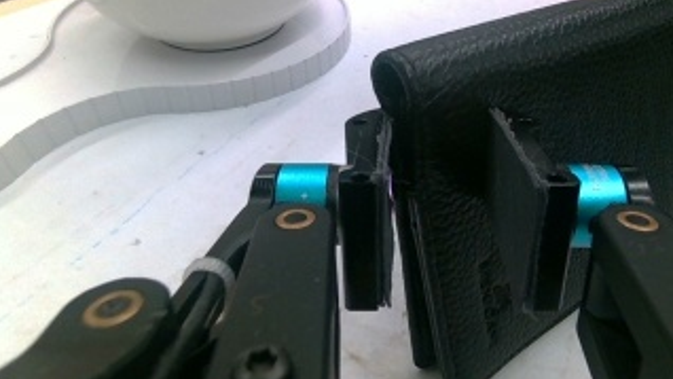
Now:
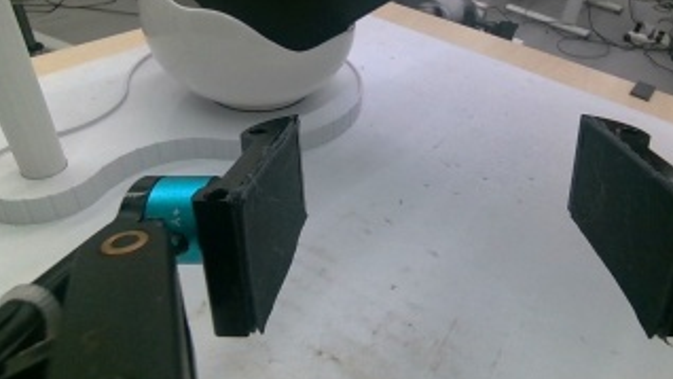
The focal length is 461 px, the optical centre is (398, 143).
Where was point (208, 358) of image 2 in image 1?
out of view
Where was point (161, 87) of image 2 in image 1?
[97, 34]
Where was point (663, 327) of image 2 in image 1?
on the gripper
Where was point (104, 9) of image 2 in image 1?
out of view
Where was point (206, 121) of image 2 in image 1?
[155, 67]
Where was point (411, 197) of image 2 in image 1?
hidden
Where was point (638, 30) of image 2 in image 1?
out of view
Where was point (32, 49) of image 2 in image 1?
out of view
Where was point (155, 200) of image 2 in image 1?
on the gripper
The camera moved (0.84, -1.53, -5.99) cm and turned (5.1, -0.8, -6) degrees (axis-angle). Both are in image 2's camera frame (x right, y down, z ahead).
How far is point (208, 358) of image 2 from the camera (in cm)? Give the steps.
Same point in image 1: out of view, so can't triangulate
Depth ≈ 18.2 cm
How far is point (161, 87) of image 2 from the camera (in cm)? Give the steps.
Same point in image 1: (97, 34)
Lens distortion: small
Corrected for the turn = (97, 34) rotated by (-5.1, 0.8, 6) degrees = (122, 48)
Shift in x = 122 − 161 = -39 px
Pixels from centre = 122 − 398 = -276 px
Depth = (focal length × move right − pixels from centre × move ahead) ÷ shift = (461 × 0.84 − (-276) × (-5.99)) ÷ (-39) = (387.24 − 1653.24) ÷ (-39) = -1266 ÷ (-39) = 32.5 cm
